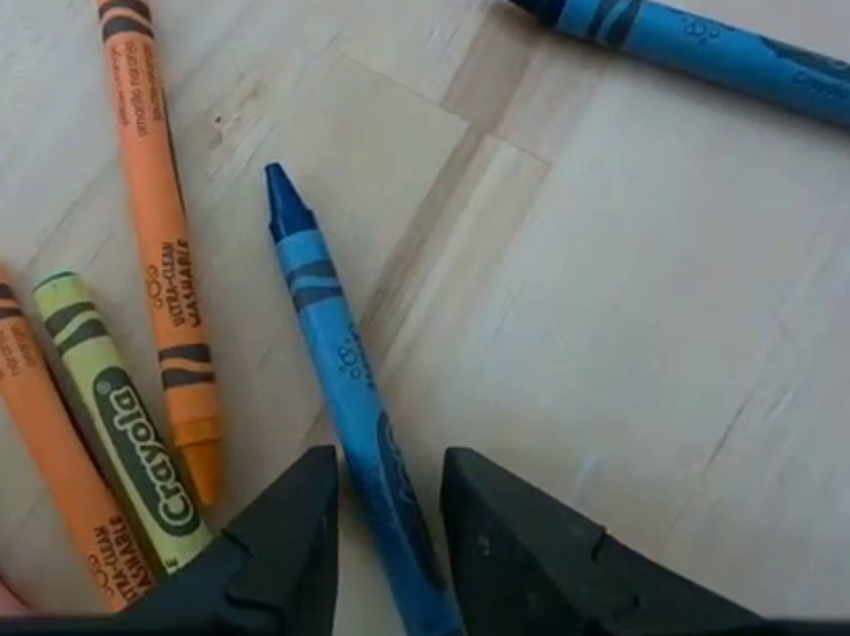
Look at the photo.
Quick check: is the green-yellow crayon at (112, 417) more than 3 cm away from the fingertips on the gripper, as the crow flies? Yes or no? Answer: yes
For the gripper to distance itself from the orange crayon at (168, 212), does it need to move left or right? Answer: right
Does the green-yellow crayon at (112, 417) need to move down or up in the image so that it reaches the orange crayon at (168, 212)? Answer: up
